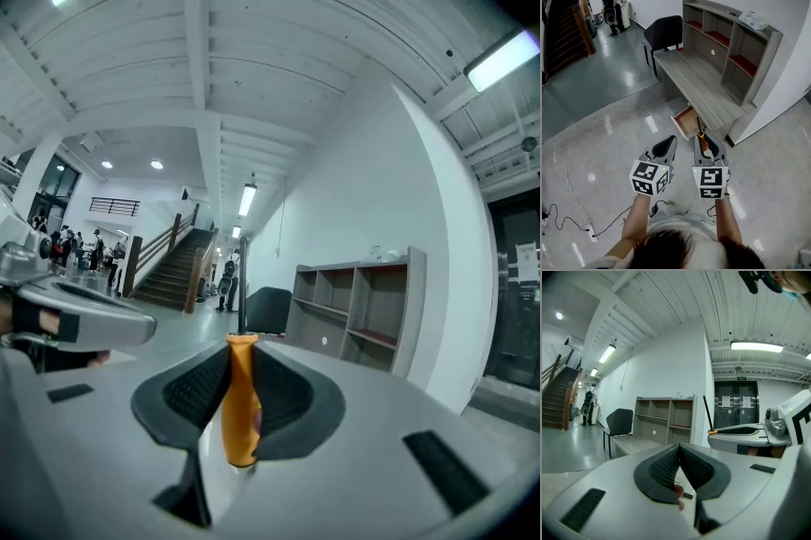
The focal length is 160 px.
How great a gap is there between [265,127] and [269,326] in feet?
6.395

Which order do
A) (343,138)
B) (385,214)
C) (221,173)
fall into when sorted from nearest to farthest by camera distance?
(385,214)
(343,138)
(221,173)

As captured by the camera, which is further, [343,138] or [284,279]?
[284,279]

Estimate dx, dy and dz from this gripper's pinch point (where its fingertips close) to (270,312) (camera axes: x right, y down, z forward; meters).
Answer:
(0.031, 0.307, 1.204)

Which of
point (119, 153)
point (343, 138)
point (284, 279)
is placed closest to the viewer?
point (343, 138)

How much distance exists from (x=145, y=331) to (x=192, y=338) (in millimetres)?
1994

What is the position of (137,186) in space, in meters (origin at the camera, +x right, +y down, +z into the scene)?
(-4.956, -3.206, 4.370)

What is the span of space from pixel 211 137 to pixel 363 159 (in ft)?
5.423

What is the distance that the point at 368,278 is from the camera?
68.7 centimetres

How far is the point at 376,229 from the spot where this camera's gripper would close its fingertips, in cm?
85.9

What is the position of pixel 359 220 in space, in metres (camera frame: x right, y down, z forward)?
(0.512, -0.274, 0.841)

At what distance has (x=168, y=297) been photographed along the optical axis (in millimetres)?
2801

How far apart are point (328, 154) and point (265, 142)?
0.978m

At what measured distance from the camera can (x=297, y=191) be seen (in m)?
1.845

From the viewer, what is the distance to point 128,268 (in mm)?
2368

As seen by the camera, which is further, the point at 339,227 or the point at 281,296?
the point at 281,296

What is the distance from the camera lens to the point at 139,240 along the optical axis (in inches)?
98.63

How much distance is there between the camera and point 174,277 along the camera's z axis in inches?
128.18

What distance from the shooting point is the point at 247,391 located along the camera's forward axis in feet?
0.318

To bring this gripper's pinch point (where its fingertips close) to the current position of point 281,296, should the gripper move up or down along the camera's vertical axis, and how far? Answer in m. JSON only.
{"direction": "down", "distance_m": 0.165}

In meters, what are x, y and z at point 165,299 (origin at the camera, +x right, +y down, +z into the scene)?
(-2.011, 0.605, 2.671)

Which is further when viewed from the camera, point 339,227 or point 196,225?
point 196,225

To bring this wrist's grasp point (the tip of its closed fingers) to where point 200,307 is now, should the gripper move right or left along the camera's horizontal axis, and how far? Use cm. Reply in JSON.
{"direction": "left", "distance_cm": 152.5}

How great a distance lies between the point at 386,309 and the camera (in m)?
0.602

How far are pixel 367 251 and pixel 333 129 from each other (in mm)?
1215

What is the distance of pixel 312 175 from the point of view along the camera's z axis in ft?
4.867

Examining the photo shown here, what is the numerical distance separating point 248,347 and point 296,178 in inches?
87.81
